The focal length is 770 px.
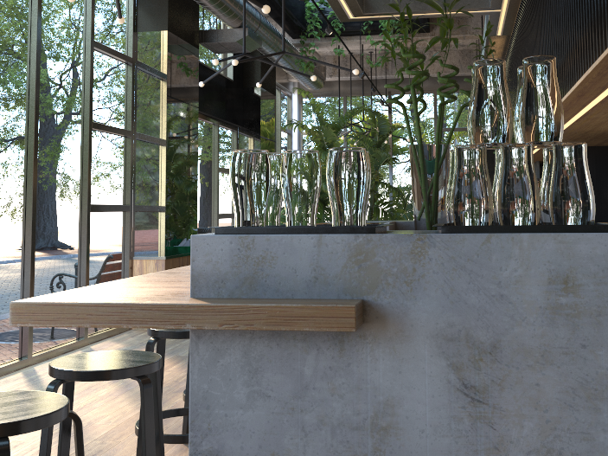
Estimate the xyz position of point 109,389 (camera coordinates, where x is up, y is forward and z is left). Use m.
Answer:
(-1.14, 5.71, 1.38)

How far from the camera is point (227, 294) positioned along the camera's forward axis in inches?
74.0

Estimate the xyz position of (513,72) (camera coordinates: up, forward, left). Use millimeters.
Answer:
(2221, 10728, -2999)

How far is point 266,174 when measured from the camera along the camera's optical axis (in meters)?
1.91

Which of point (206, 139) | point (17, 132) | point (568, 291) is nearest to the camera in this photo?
point (568, 291)

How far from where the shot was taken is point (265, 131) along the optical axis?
12690mm

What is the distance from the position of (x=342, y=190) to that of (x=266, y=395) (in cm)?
51

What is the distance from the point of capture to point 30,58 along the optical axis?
6581 millimetres

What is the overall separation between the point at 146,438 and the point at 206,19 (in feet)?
28.9

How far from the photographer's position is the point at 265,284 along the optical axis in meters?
1.86

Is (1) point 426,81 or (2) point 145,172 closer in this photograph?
(2) point 145,172

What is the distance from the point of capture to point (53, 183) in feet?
23.1

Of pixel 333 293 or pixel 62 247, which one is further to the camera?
pixel 62 247

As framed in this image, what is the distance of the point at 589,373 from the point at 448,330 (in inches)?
12.5

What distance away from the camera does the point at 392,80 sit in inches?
631

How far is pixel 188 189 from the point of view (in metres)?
9.18

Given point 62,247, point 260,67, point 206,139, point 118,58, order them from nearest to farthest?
point 62,247
point 118,58
point 206,139
point 260,67

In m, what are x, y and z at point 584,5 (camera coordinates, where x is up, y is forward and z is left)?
(1.36, 4.53, -1.72)

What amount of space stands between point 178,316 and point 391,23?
9939 millimetres

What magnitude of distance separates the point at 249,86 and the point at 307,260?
427 inches

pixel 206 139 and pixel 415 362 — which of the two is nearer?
pixel 415 362

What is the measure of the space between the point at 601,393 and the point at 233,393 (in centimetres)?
84

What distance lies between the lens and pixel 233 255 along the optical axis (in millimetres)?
1875
